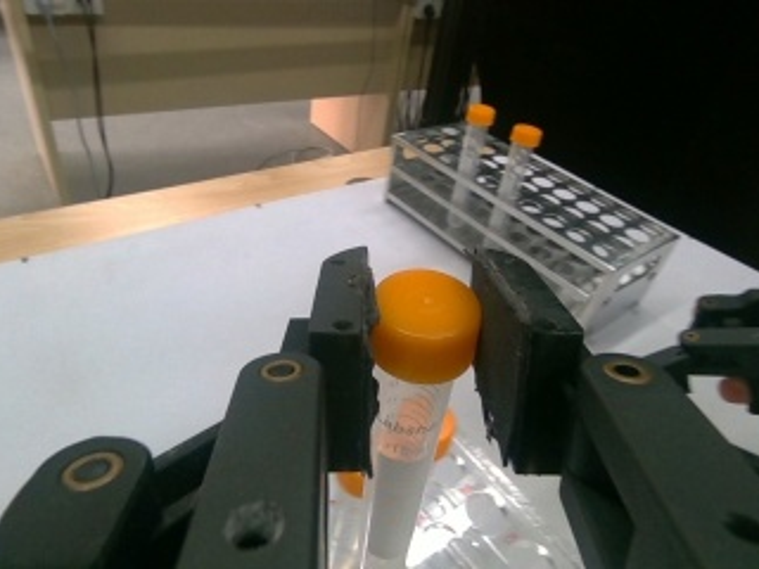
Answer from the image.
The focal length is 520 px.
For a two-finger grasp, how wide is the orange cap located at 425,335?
I'd estimate 0.018 meters.
